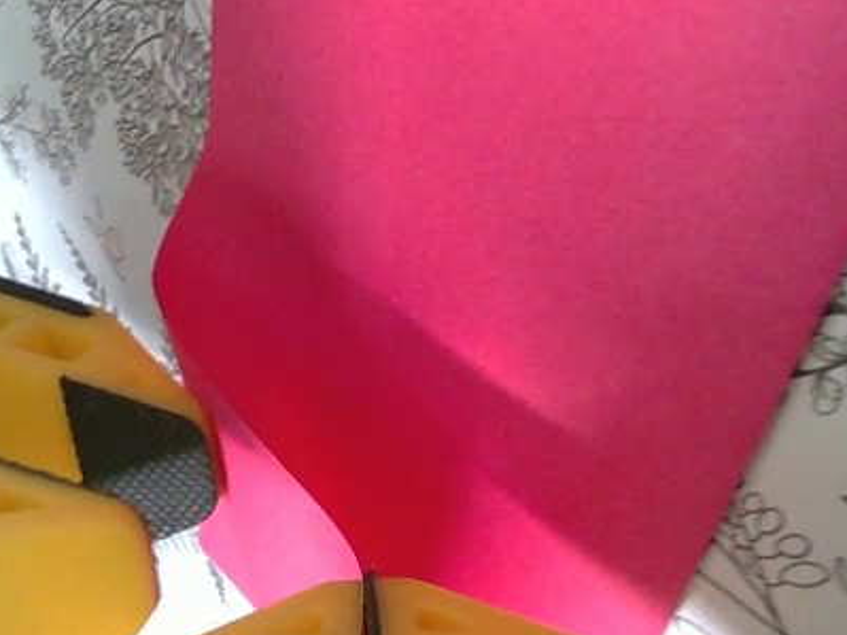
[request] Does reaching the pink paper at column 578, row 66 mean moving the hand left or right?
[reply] right
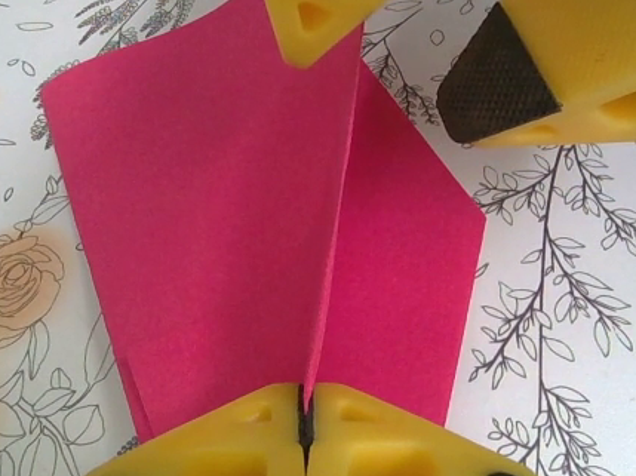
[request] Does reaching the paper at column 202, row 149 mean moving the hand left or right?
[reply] left
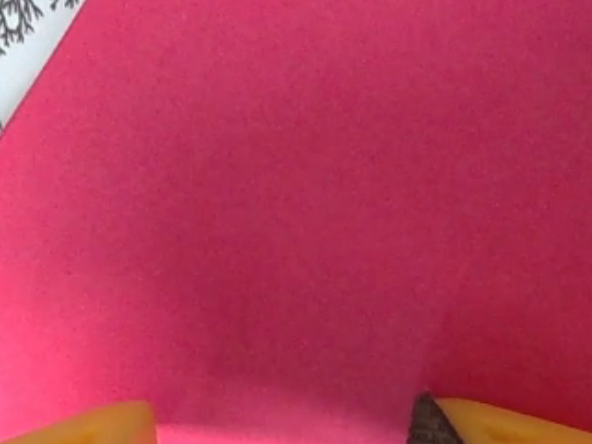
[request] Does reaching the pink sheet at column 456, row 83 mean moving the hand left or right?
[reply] right
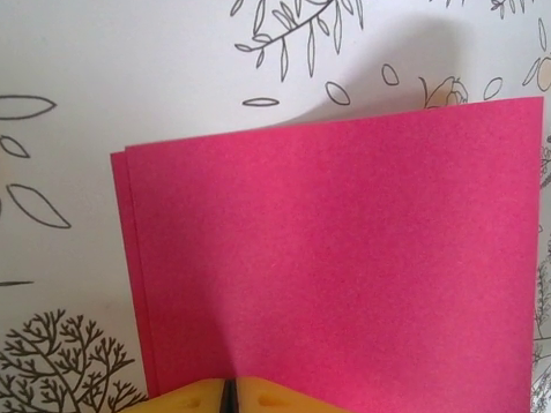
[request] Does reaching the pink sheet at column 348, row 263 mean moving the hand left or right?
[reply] right
